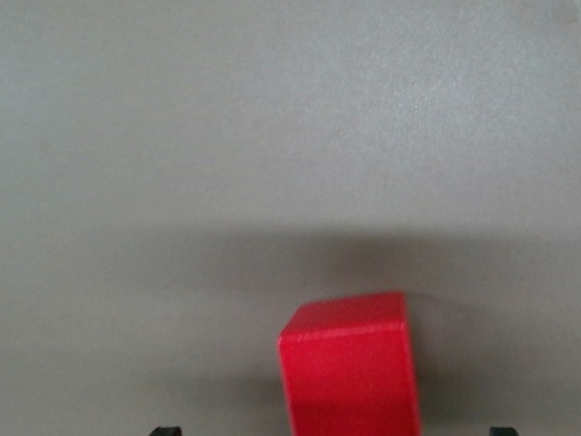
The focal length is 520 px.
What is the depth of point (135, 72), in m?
0.226
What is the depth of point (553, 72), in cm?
21.7
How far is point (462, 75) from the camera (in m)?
0.220
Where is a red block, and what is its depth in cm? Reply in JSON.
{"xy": [350, 372], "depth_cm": 18.8}
